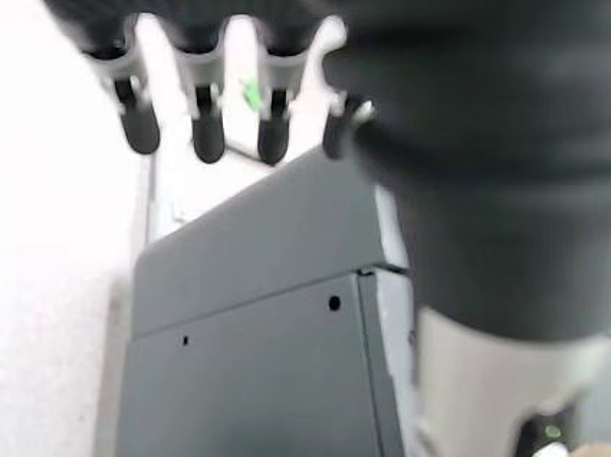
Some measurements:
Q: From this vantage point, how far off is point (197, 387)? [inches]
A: 15.8 inches.
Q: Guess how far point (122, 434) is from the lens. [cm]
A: 47.0 centimeters.
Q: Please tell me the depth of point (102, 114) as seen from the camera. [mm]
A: 743 millimeters.
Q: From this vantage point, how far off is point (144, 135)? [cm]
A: 15.6 centimeters.
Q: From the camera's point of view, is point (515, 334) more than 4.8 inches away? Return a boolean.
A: False
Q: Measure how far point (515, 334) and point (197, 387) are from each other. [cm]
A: 38.2 centimeters.
